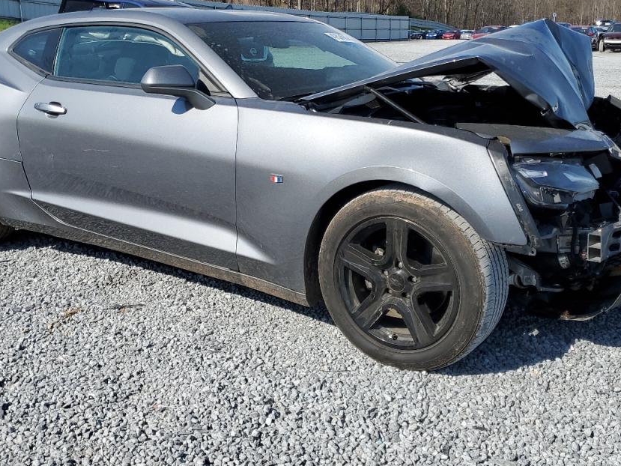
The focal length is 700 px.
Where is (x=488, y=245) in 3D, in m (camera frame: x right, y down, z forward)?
(0.71, 0.05, 2.76)

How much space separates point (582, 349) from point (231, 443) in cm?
169

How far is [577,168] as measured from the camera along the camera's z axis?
9.50ft

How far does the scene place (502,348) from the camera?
3.23 metres

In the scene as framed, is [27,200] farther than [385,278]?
Yes

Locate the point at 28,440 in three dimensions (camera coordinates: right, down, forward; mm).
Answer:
(-1023, 751, 2575)

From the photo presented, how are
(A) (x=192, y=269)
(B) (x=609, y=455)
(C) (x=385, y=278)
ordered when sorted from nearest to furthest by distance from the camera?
(B) (x=609, y=455)
(C) (x=385, y=278)
(A) (x=192, y=269)

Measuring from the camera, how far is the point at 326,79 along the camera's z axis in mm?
3775

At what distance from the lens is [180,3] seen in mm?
13594

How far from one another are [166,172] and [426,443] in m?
1.80

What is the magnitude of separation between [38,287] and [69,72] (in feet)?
4.04

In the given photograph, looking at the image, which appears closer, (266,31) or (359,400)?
(359,400)

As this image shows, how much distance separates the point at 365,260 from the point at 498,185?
2.17 feet

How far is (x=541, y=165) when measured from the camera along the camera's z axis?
2.82 metres

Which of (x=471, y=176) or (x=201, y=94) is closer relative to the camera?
(x=471, y=176)

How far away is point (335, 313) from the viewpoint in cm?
315

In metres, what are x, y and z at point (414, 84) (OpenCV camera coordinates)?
(0.58, -0.82, 3.81)

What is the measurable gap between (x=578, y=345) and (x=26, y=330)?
2.64 meters

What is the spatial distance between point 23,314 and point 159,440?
141 cm

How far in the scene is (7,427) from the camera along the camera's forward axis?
266 centimetres

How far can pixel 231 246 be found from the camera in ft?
11.0

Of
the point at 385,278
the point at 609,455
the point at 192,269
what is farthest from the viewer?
the point at 192,269

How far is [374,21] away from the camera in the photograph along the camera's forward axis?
49.7m
